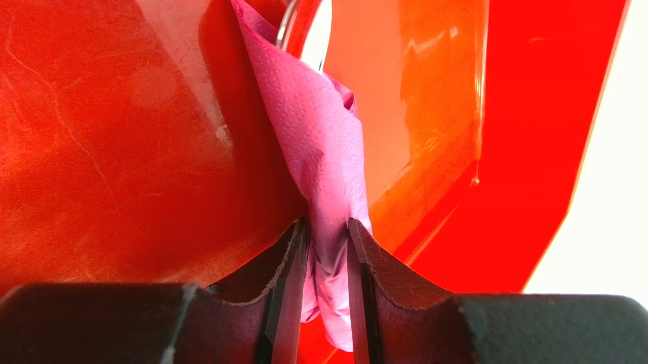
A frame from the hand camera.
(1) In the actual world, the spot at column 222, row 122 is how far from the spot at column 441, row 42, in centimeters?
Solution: It's about 15.1 cm.
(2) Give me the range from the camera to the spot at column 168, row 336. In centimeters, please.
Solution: 3.0 cm.
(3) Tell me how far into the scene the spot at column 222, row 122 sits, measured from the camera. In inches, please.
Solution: About 4.6 in.
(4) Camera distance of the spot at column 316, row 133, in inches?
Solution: 4.6 in.
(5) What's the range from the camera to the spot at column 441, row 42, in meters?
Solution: 0.202 m or so.
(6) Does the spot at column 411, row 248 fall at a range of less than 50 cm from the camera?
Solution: Yes
